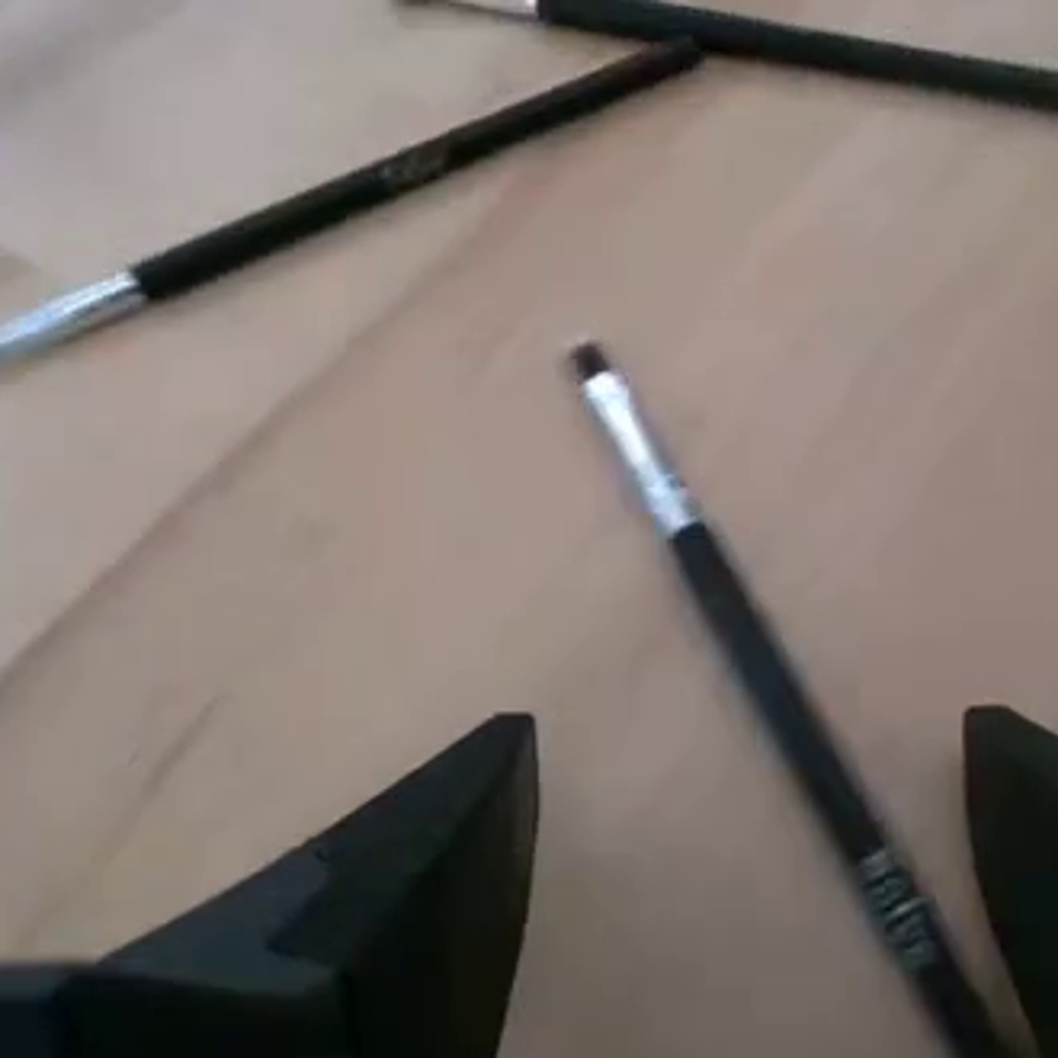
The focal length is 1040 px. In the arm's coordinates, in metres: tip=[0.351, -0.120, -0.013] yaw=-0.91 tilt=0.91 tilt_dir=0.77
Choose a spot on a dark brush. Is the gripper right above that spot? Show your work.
Dark brush: pixel (748, 642)
Going straight down, the gripper lands at: (758, 767)
Offset right in the image ~ 0.000 m
Offset up in the image ~ 0.013 m
Image right, in the arm's axes = (cos(yaw), sin(yaw)) = (cos(-0.91), sin(-0.91)) = (0.614, -0.790)
Image up, in the arm's axes = (-sin(yaw), cos(yaw)) = (0.790, 0.614)
Move = offset right * image right + offset up * image up = 0.000 * (0.614, -0.790) + 0.013 * (0.790, 0.614) = (0.010, 0.008) m
New position = tip + move = (0.351, -0.120) + (0.010, 0.008) = (0.361, -0.112) m
Length of the move = sqrt(0.010**2 + 0.008**2) = 0.013 m
Lined up (within 0.02 m)? 0.013 < 0.02, so yes
